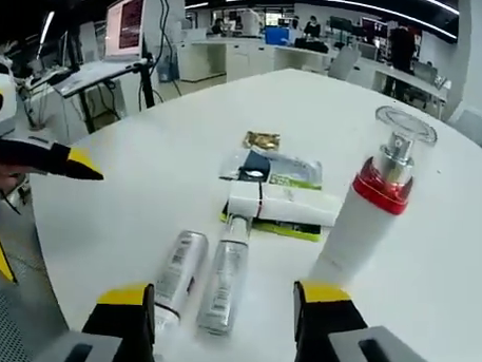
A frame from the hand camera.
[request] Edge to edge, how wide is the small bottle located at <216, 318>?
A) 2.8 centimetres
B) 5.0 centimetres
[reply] A
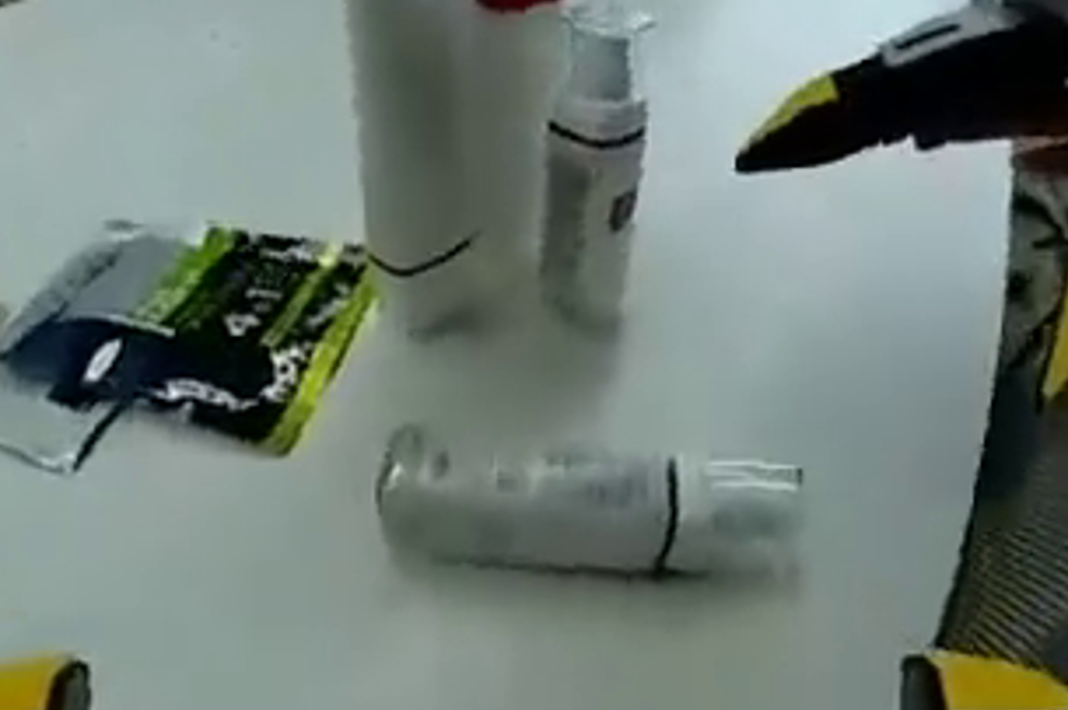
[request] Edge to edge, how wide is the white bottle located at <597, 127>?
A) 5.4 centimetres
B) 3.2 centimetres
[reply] B
